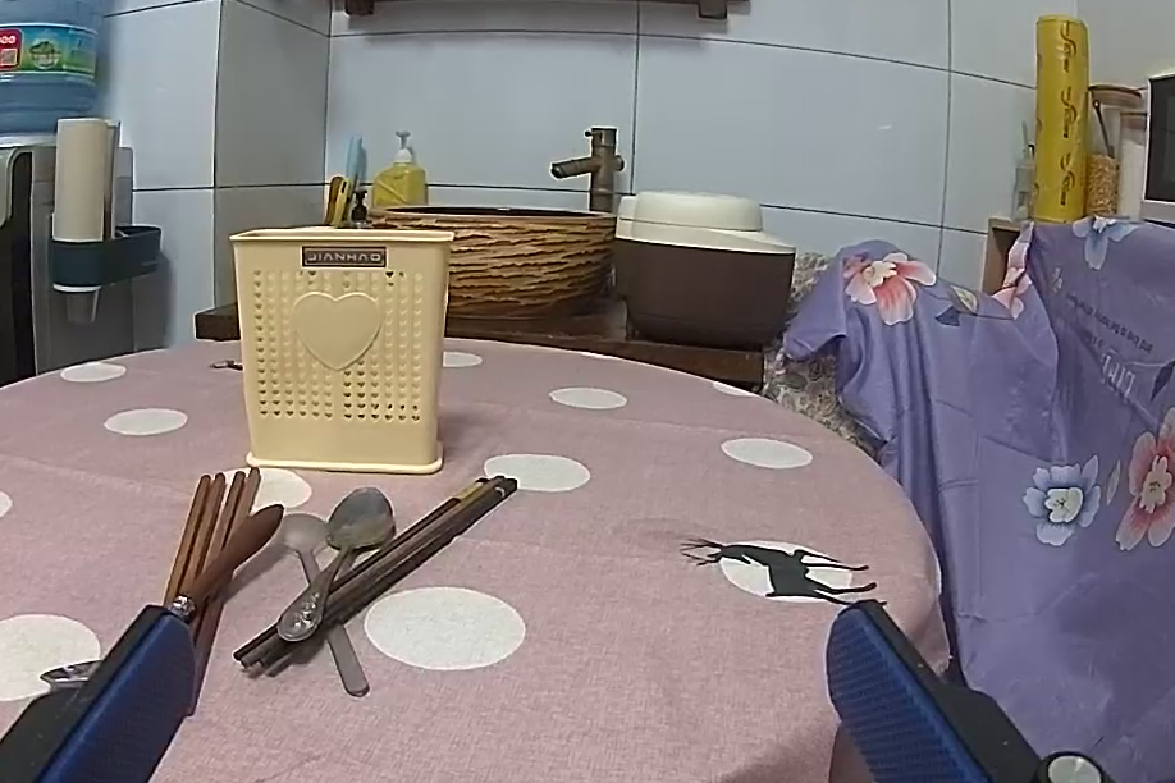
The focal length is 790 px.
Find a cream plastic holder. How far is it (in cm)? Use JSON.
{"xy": [346, 312], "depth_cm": 49.0}
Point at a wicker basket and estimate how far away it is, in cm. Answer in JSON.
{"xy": [508, 260], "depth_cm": 103.7}
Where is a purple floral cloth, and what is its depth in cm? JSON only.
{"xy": [1084, 427], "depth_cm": 85.3}
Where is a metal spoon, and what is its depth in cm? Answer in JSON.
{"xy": [360, 526], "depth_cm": 41.0}
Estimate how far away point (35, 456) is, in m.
0.500
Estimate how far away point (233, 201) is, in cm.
117.3
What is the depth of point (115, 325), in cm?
114.3
